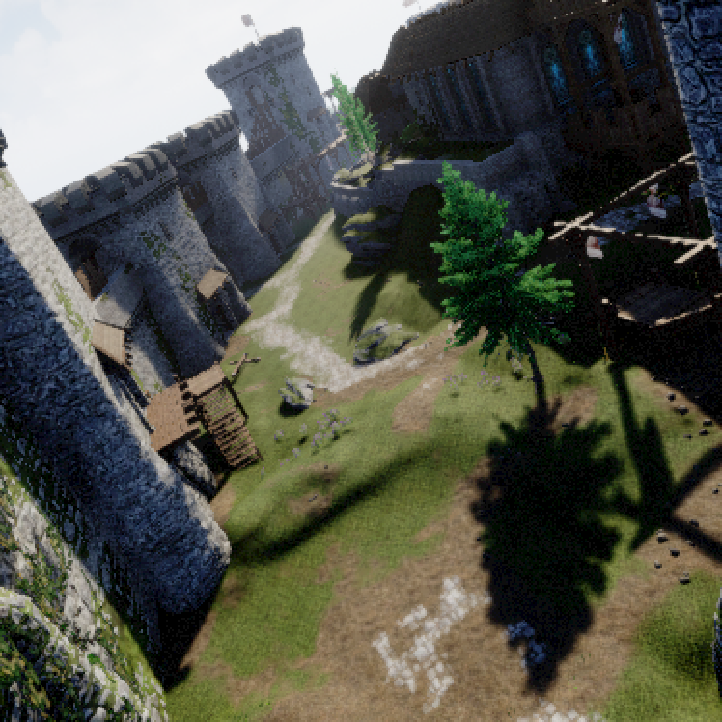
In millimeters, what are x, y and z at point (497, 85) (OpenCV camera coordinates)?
(9153, -18682, 40052)

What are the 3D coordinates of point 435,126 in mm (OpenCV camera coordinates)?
(6110, -19589, 49385)

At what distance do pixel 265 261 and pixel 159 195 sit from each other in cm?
1834

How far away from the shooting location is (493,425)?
28.1 m

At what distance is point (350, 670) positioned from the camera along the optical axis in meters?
21.4

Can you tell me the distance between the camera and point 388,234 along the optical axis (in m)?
53.9

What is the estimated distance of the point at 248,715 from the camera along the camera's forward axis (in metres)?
21.3

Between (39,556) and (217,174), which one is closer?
(39,556)

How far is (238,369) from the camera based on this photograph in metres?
46.7

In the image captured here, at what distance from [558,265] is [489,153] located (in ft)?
33.2

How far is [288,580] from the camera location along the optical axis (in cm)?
2660

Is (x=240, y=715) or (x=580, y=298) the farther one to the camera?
(x=580, y=298)

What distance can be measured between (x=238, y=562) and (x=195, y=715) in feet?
20.0

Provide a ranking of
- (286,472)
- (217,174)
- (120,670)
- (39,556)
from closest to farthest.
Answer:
1. (39,556)
2. (120,670)
3. (286,472)
4. (217,174)

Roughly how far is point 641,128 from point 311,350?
25.6 m

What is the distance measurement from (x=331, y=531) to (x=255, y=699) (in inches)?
287

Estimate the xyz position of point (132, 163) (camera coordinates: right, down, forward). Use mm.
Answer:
(-17692, -15361, 45295)

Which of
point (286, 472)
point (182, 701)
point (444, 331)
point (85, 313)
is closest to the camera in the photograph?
point (182, 701)

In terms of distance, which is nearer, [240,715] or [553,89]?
[240,715]

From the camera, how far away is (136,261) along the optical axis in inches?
1839

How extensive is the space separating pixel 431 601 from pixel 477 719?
177 inches

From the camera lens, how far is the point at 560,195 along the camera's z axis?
39657 millimetres

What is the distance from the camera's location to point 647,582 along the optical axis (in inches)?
767
